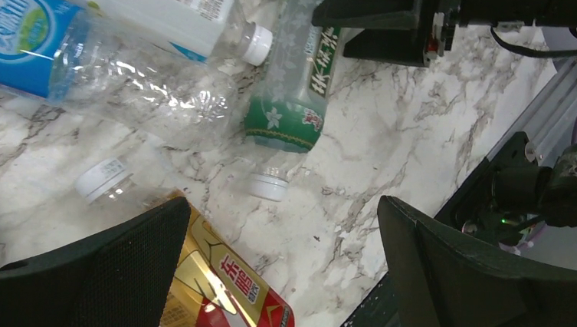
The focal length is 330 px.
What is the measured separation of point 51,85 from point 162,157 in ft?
0.298

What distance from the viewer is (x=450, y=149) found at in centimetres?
41.8

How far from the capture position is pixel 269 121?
0.249 metres

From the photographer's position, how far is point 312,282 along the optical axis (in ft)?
1.070

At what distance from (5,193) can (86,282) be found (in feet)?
0.652

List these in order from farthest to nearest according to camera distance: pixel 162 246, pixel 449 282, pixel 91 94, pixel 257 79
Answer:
pixel 257 79
pixel 91 94
pixel 162 246
pixel 449 282

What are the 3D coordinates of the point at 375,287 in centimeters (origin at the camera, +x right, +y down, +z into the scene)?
(9.7, 13.7, 36.4)

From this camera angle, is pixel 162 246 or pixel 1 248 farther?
pixel 1 248

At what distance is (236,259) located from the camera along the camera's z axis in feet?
0.784

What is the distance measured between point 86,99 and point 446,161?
38.8cm

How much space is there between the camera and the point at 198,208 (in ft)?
0.912

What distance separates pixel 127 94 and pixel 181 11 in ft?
0.211

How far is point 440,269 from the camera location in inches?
3.41

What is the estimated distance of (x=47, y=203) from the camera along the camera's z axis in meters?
0.232

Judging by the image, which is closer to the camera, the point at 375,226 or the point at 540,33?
the point at 375,226

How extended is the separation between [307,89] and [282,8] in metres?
0.078

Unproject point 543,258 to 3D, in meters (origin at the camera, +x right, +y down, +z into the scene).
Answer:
(0.404, 0.150, 0.509)

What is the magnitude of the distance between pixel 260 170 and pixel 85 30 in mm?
147

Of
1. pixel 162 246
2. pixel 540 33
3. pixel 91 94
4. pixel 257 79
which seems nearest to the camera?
pixel 162 246

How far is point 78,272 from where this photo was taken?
0.077 metres

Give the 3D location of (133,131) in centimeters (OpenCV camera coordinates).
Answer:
(-11.8, -2.4, 25.7)

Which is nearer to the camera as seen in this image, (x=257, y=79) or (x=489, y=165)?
(x=257, y=79)

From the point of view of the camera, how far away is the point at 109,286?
0.089 metres
